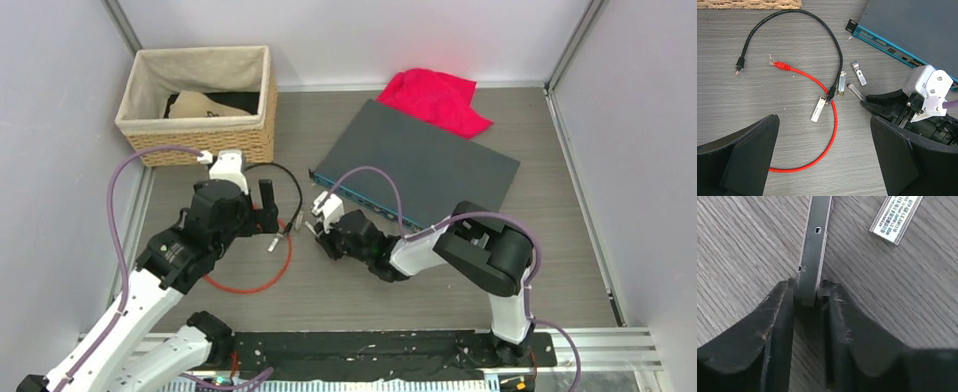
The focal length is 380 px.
Q1. point (805, 234) further than 0.06 m from cam
(yes/no)
A1. Yes.

Q2. How far into the scene is point (783, 372), counting from the camera?
A2. 0.104 m.

Q3. From point (840, 294), how far is the plug at (816, 236)?
A3. 0.033 m.

Q4. What is the depth value of the plug at (816, 236)?
A4. 0.150 m.

Q5. Report the depth value at point (761, 230).
A5. 0.157 m.

Q6. Has point (840, 294) got more than 0.3 m of space between it and the camera? (yes/no)
A6. No.

Q7. What distance is point (743, 282) from the camera at?
A7. 0.154 m.

